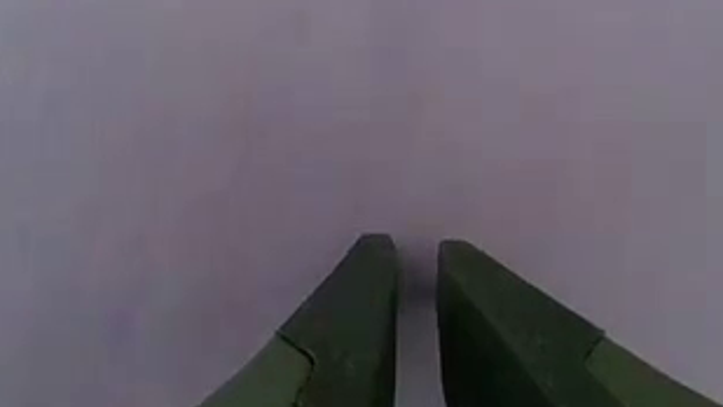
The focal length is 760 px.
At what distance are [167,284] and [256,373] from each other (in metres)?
0.041

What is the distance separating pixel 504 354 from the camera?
7.3 cm

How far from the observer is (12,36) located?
0.092 metres

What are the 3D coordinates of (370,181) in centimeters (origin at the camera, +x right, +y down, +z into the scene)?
(0.1, -0.3, 10.8)

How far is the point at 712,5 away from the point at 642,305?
48 mm

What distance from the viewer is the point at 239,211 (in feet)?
0.341

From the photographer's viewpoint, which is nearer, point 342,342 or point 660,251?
point 342,342

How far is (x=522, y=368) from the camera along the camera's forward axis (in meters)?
0.069

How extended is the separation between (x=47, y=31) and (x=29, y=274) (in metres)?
0.032

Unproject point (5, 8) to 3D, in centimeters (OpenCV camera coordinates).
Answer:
(-4.5, -2.4, 9.2)

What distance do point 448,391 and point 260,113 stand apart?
43 millimetres

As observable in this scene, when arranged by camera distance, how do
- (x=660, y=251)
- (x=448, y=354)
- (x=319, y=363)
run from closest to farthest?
(x=319, y=363) → (x=448, y=354) → (x=660, y=251)

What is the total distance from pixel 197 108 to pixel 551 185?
53 mm

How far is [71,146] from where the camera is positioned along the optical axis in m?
0.097

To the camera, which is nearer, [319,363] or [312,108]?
[319,363]

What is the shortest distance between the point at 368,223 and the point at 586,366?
0.046m

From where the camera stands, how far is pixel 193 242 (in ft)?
0.339

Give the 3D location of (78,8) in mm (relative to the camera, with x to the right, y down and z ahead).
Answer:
(-36, -25, 94)

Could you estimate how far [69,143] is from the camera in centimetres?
9.7

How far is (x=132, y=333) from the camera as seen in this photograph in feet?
0.339

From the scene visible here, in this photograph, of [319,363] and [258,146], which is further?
[258,146]

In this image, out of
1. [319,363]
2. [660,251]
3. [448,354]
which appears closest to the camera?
[319,363]

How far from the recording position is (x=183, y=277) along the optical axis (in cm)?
10.4
